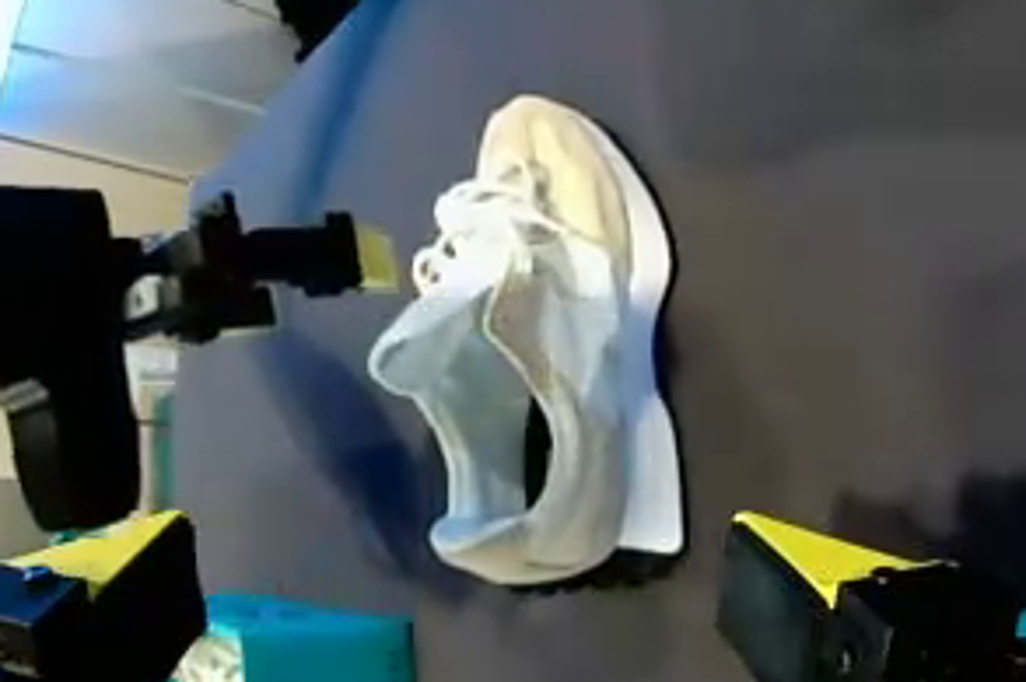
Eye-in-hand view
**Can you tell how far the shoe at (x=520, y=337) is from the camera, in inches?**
~13.4 inches

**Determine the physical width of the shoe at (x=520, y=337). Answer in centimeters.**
~14.3 centimeters

